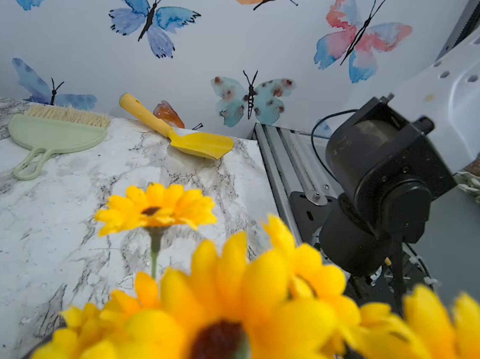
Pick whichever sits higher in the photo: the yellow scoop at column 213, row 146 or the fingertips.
the yellow scoop at column 213, row 146
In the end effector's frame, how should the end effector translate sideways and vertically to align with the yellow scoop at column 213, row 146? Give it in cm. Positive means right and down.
-0.8, 7.6
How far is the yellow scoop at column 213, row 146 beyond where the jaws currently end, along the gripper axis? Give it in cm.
33.4
